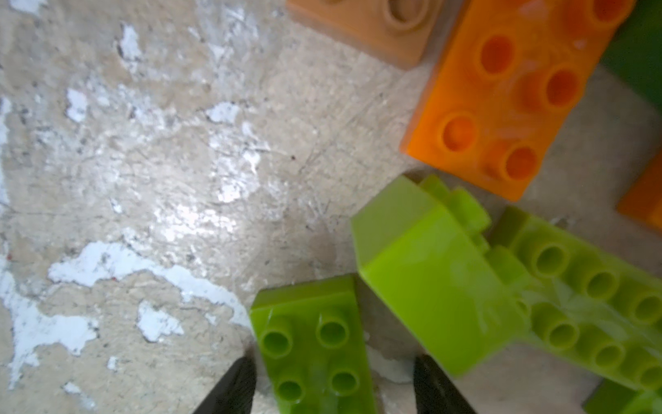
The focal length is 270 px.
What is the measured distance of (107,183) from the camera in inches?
3.15

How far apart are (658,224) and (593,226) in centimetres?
1.3

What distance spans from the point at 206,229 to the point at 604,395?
5.71 inches

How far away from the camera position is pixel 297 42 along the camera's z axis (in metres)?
0.071

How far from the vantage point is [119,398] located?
0.100 m

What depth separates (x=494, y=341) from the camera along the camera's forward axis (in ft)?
0.181

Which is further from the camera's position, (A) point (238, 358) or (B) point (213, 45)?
(A) point (238, 358)

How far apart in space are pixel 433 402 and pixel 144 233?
0.317ft

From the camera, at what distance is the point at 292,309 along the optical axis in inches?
3.09

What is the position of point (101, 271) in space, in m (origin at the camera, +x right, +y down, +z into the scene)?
(-0.073, 0.019, 0.087)

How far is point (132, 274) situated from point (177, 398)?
4.8 cm

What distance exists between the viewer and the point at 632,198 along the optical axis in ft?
0.256

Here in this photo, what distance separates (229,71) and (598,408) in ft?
0.516

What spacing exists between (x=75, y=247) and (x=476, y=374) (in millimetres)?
138

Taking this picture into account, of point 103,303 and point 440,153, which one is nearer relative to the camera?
point 440,153

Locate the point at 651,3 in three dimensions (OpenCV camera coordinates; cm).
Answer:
(6.7, -3.9, 5.8)

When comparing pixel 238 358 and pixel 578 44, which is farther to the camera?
pixel 238 358

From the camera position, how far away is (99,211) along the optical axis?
0.269ft

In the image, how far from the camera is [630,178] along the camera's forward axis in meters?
0.079

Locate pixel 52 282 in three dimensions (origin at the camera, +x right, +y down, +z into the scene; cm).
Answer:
(-9.0, 2.3, 8.8)

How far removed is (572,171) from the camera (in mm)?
79
